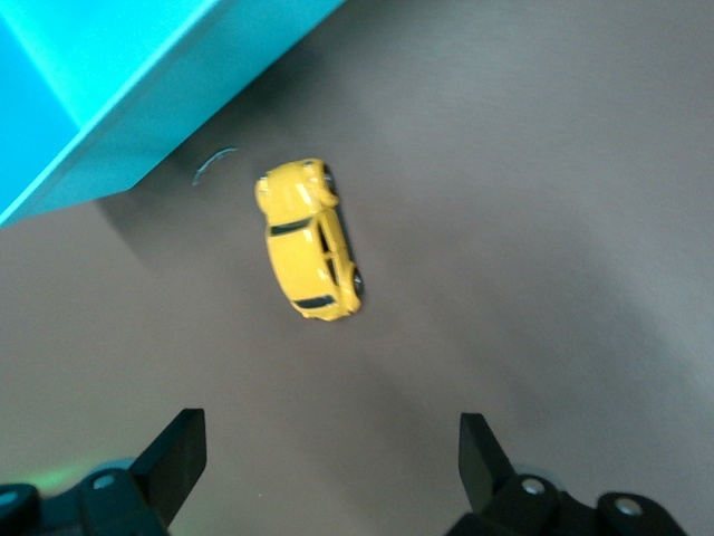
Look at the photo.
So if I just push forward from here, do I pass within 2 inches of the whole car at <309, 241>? no
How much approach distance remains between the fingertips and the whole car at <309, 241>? 10.2 centimetres
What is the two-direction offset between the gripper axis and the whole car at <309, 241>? 2.0 centimetres left and 7.2 centimetres up
